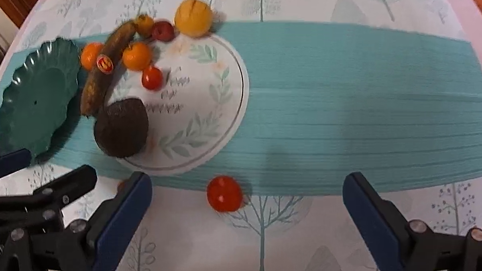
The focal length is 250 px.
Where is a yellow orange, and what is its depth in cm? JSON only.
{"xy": [193, 17], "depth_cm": 29.0}
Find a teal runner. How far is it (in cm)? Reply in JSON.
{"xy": [367, 101], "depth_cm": 26.5}
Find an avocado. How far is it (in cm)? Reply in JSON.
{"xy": [122, 127], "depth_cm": 22.3}
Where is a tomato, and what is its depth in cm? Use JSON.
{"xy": [224, 194], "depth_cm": 21.0}
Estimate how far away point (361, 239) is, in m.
0.200
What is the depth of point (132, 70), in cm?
30.1
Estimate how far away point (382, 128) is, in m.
0.249
